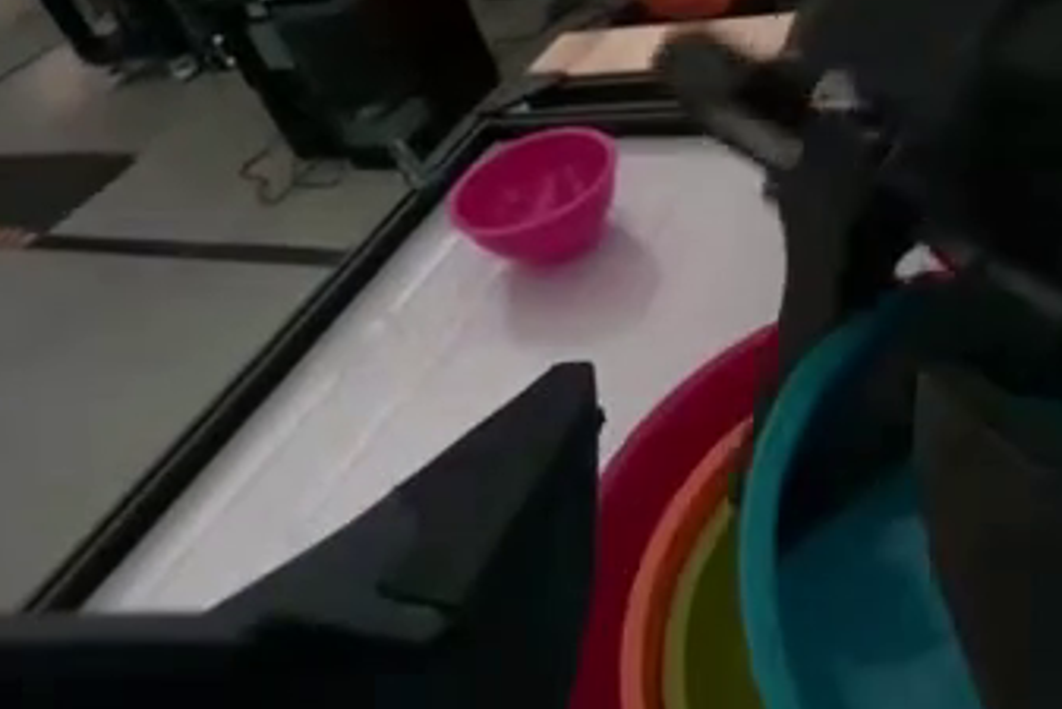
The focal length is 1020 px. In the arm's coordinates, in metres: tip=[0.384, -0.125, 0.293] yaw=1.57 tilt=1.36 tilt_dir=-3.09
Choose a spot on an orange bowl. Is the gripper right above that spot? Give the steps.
Orange bowl: at (653, 616)
Spot straight below the gripper: below the picture
Gap right in the picture ≈ -0.065 m
Gap up in the picture ≈ 0.127 m
Picture right, in the arm's axes = (cos(yaw), sin(yaw)) = (cos(1.57), sin(1.57)) = (0.001, 1.000)
Picture up, in the arm's axes = (-sin(yaw), cos(yaw)) = (-1.000, 0.001)
Move = gap right × picture right + gap up × picture up = -0.065 × (0.001, 1.000) + 0.127 × (-1.000, 0.001) = (-0.127, -0.065) m
Goal = tip + move = (0.384, -0.125) + (-0.127, -0.065) = (0.257, -0.190) m
Distance to move = √((-0.127)² + (-0.065)²) = 0.143 m
Lined up (within 0.02 m)? 0.143 ≥ 0.02, so no
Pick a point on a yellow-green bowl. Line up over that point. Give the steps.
Yellow-green bowl: at (707, 691)
Spot straight below the gripper: below the picture
Gap right in the picture ≈ -0.050 m
Gap up in the picture ≈ 0.103 m
Picture right, in the arm's axes = (cos(yaw), sin(yaw)) = (cos(1.57), sin(1.57)) = (0.001, 1.000)
Picture up, in the arm's axes = (-sin(yaw), cos(yaw)) = (-1.000, 0.001)
Move = gap right × picture right + gap up × picture up = -0.050 × (0.001, 1.000) + 0.103 × (-1.000, 0.001) = (-0.103, -0.050) m
Goal = tip + move = (0.384, -0.125) + (-0.103, -0.050) = (0.281, -0.175) m
Distance to move = √((-0.103)² + (-0.050)²) = 0.114 m
Already lined up (within 0.02 m)? 0.114 ≥ 0.02, so no
